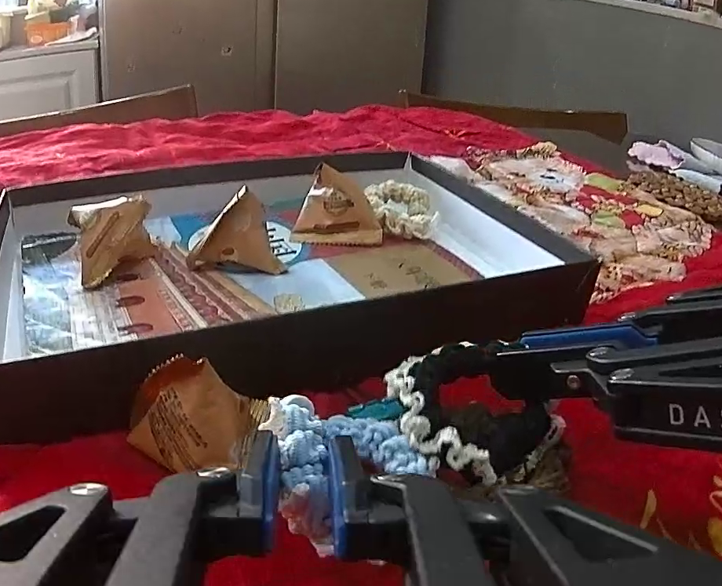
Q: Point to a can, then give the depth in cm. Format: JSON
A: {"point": null, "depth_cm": null}
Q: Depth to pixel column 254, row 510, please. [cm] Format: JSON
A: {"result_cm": 9.5}
